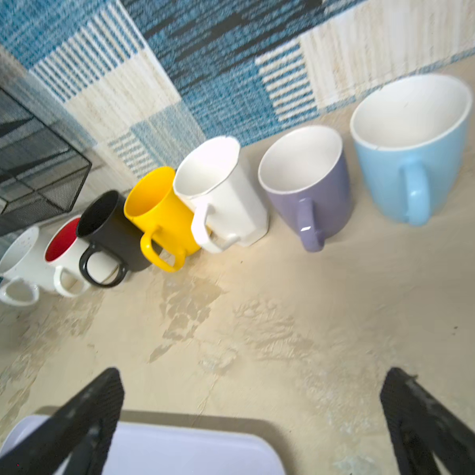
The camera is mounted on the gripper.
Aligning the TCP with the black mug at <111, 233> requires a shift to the left.
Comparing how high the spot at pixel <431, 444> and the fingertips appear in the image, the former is lower.
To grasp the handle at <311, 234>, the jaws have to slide right.
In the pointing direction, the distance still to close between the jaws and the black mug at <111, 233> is 26.6 centimetres.
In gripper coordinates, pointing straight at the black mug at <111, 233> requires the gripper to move down.
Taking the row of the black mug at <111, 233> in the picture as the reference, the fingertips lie below it.
